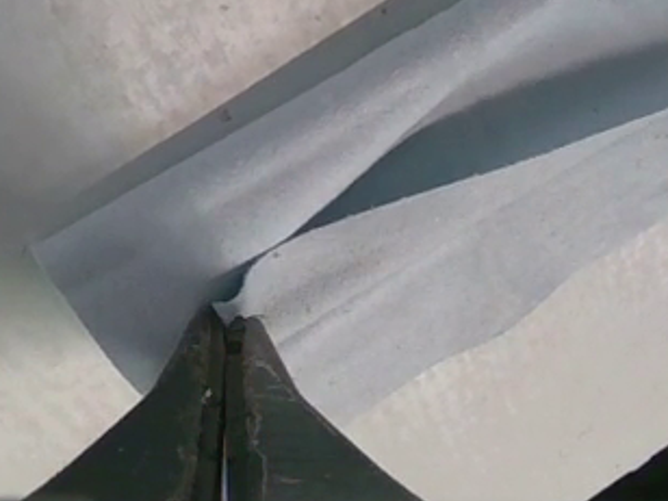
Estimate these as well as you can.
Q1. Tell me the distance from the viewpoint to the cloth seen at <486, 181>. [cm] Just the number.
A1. 16.5

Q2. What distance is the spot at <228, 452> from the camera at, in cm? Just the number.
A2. 9.5

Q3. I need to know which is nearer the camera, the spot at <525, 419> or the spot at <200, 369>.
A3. spot at <200, 369>

